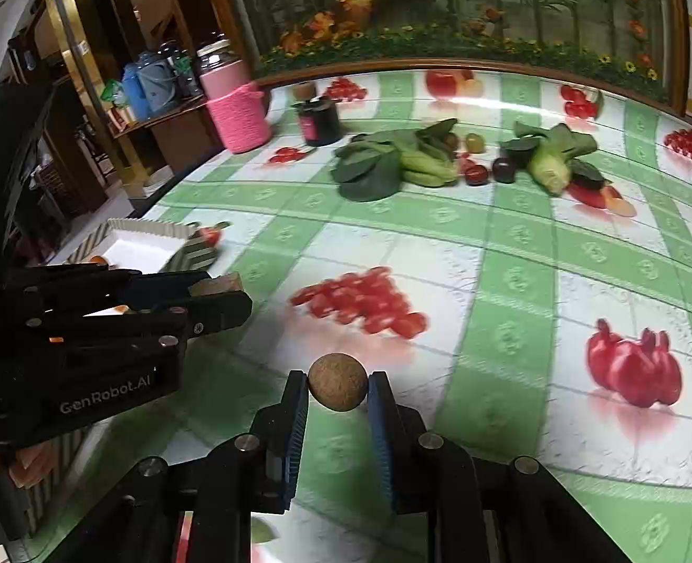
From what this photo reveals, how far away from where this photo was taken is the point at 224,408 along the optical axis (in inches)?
6.84

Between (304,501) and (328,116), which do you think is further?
(328,116)

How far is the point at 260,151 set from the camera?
1.478 ft

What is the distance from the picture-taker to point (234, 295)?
0.153 m

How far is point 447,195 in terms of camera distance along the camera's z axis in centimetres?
28.1

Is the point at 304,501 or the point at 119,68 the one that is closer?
the point at 304,501

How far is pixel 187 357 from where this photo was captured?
0.675 feet

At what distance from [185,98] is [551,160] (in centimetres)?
166.1

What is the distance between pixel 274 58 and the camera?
1.145m

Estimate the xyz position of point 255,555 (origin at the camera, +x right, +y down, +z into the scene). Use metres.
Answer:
(-0.043, 0.133, 0.110)

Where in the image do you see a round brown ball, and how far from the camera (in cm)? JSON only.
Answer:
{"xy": [337, 383], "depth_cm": 11.1}

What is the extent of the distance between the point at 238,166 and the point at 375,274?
311mm

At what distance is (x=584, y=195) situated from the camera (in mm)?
257

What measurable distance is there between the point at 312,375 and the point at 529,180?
0.982ft

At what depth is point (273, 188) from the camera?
1.148ft

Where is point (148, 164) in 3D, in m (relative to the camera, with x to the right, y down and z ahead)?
(-1.302, -0.795, 1.756)

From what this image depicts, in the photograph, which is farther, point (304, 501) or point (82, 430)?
point (82, 430)

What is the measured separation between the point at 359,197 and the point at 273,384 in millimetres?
190
